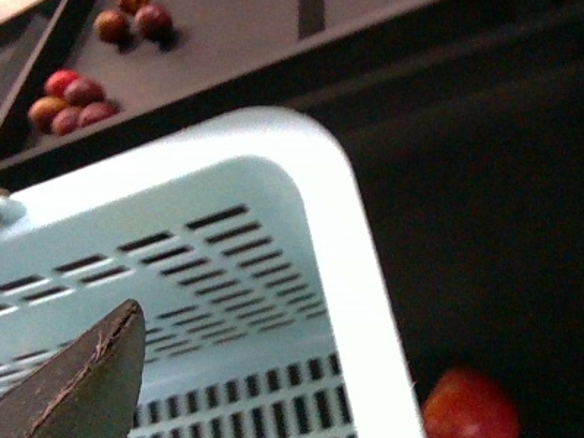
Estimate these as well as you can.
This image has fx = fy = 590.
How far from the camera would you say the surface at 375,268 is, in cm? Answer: roughly 16.1 cm
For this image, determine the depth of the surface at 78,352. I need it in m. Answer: roughly 0.086 m
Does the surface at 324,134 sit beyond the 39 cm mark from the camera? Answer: no
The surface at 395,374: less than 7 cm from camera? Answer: no
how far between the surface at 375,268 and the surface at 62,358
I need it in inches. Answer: roughly 3.7 in
